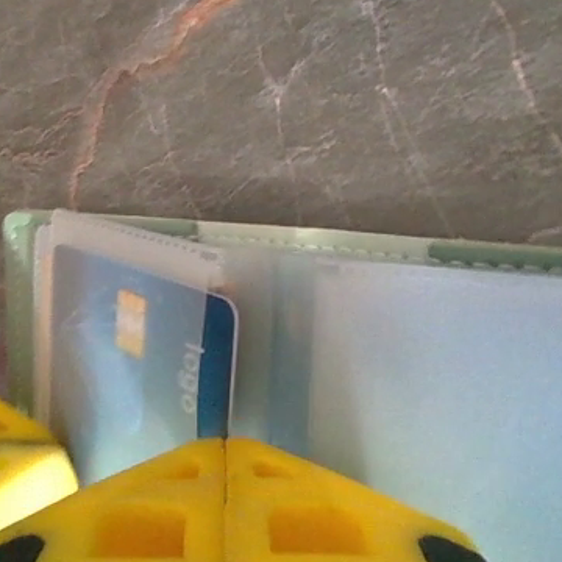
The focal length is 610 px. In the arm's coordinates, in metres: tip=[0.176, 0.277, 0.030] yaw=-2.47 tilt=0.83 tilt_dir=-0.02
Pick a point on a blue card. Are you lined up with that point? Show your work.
Blue card: at (145, 342)
Where the gripper would land, going straight down: (282, 449)
Offset right in the picture ≈ -0.021 m
Offset up in the picture ≈ 0.018 m
Picture right, in the arm's axes = (cos(yaw), sin(yaw)) = (cos(-2.47), sin(-2.47)) = (-0.783, -0.622)
Picture up, in the arm's axes = (-sin(yaw), cos(yaw)) = (0.622, -0.783)
Move = offset right × picture right + offset up × picture up = -0.021 × (-0.783, -0.622) + 0.018 × (0.622, -0.783) = (0.028, -0.001) m
New position = tip + move = (0.176, 0.277) + (0.028, -0.001) = (0.204, 0.276) m
Distance to move = √(0.028² + (-0.001)²) = 0.028 m
Lined up (within 0.02 m)? 0.028 ≥ 0.02, so no
